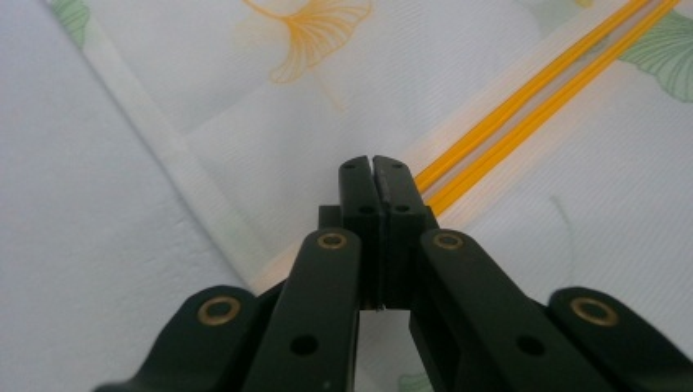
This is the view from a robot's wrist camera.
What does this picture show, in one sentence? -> It shows a black two-fingered gripper, its tips together, above a pale leaf-patterned covering with a pair of orange-yellow stripes.
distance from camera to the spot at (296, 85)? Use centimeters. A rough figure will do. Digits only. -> 13
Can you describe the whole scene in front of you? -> My black gripper is in the foreground with its two fingertips together, over a pale cloth-like surface printed with yellow and green fan-shaped leaves. Two parallel orange-yellow stripes run diagonally from behind the fingertips toward the upper right. To the left, past the edge of the printed material, is a plain whitish surface.
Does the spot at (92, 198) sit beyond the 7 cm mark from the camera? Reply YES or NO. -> YES
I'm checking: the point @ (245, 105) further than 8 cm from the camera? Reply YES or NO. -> YES
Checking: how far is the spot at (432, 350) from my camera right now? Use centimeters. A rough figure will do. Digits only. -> 7
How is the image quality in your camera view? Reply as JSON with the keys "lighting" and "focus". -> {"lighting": "soft and somewhat dim", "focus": "slightly soft, but the gripper and leaf pattern are clear enough to make out"}
